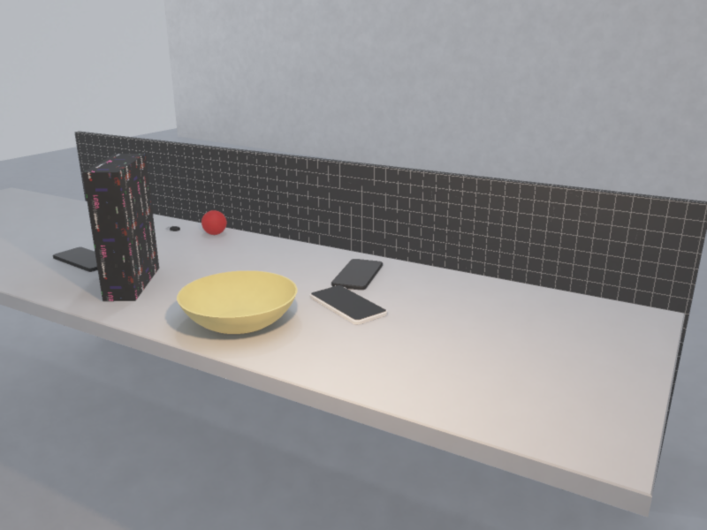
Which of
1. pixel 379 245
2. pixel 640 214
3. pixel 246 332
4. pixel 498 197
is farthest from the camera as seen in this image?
pixel 379 245

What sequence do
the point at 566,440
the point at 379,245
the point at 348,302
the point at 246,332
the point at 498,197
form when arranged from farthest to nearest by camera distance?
the point at 379,245 → the point at 498,197 → the point at 348,302 → the point at 246,332 → the point at 566,440

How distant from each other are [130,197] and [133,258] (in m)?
0.106

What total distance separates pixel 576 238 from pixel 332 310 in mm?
614

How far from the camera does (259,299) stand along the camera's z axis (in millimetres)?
1090

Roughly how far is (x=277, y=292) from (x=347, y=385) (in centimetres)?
28.1

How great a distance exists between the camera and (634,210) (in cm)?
129.5

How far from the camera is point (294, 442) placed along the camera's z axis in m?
1.734

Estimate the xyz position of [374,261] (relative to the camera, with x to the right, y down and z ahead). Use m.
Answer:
(0.042, -0.006, 1.277)

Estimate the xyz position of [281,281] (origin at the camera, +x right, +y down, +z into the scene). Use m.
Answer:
(-0.123, 0.028, 1.082)

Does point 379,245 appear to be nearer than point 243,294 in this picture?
No

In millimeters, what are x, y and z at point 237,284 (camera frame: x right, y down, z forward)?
(-202, 35, 1102)

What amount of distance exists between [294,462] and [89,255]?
746mm

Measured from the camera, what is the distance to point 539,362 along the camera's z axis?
0.912m

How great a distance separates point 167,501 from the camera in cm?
152.0

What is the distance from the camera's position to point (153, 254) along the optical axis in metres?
1.226

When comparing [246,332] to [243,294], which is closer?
[246,332]

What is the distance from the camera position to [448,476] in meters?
1.601

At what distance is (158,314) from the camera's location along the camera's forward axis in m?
1.065

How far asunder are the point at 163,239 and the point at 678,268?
1105mm

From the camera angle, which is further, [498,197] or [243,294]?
[498,197]

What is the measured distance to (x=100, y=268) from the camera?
1.094 metres

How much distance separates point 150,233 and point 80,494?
75.5 cm
